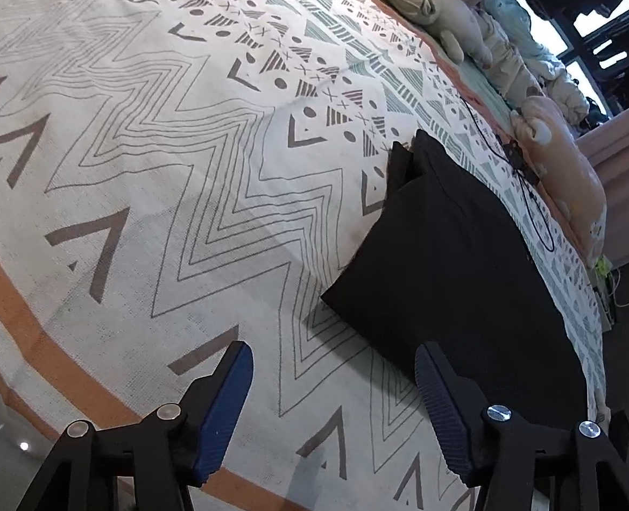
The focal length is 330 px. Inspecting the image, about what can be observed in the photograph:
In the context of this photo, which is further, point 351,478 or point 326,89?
point 326,89

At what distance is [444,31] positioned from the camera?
89.9 cm

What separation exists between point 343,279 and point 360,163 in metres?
0.14

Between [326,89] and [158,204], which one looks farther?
[326,89]

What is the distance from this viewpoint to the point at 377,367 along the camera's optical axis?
0.673ft

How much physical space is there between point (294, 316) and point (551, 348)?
17.56 inches

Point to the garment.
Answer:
(453,269)

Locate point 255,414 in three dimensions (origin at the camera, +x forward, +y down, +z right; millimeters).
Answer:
(148, 78, -30)

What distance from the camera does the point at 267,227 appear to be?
19.2cm

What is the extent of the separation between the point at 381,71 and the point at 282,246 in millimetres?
401

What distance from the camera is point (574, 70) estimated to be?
5.216ft

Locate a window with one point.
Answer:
(618,14)

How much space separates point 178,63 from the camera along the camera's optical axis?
0.691 feet

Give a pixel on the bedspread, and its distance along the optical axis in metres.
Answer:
[114, 129], 0.150 metres

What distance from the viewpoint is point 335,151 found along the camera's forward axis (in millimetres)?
271

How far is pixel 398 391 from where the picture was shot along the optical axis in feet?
0.67

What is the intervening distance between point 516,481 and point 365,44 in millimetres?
595

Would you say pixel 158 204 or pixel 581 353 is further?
pixel 581 353

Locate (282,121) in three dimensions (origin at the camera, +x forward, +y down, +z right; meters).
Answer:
(0.251, -0.108, -0.026)

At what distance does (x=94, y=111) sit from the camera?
14.8 centimetres
